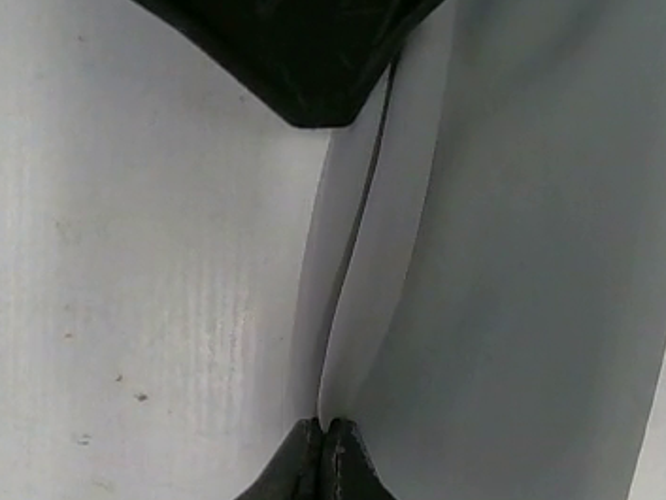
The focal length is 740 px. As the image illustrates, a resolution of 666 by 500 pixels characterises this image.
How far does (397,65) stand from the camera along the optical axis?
0.466ft

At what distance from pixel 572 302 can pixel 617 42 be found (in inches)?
2.07

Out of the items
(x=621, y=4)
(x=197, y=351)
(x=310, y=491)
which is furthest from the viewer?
(x=197, y=351)

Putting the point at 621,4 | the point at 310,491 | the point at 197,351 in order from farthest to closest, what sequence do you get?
the point at 197,351 > the point at 621,4 > the point at 310,491

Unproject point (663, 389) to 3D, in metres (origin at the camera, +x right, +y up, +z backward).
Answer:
(0.074, -0.031, -0.158)

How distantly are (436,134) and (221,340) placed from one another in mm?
62

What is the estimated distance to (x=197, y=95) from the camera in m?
0.145

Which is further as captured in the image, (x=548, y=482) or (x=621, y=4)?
(x=548, y=482)

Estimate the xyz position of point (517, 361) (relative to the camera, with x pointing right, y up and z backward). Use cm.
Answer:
(4.0, -2.4, -15.7)

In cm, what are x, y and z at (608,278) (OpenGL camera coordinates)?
(5.8, -0.6, -15.2)

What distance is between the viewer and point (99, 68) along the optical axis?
14.4 centimetres

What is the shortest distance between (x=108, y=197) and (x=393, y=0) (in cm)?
7.3

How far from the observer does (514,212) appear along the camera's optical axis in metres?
0.149

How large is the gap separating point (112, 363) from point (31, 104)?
0.055 m

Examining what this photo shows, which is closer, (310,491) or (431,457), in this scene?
(310,491)

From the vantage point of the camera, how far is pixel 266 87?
121 mm

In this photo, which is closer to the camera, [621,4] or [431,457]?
[621,4]

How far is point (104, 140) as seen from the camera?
148 mm

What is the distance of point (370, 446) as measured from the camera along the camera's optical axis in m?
0.163

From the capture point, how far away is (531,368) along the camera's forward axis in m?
0.158

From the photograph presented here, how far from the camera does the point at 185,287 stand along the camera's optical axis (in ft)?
0.509

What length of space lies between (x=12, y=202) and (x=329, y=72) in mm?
74
